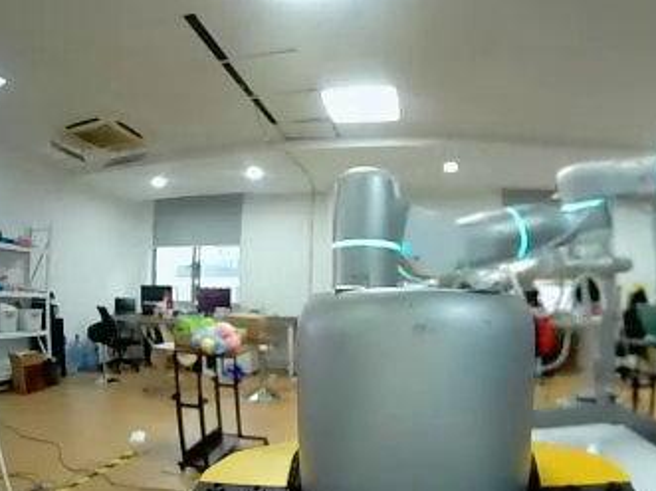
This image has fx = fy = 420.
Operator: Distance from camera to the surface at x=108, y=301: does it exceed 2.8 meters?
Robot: yes
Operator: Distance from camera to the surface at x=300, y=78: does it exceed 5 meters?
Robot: no
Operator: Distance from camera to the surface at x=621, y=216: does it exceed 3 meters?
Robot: yes
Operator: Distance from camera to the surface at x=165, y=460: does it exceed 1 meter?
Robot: yes
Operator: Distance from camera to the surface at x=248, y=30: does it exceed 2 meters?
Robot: yes
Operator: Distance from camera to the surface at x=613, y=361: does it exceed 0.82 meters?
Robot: yes
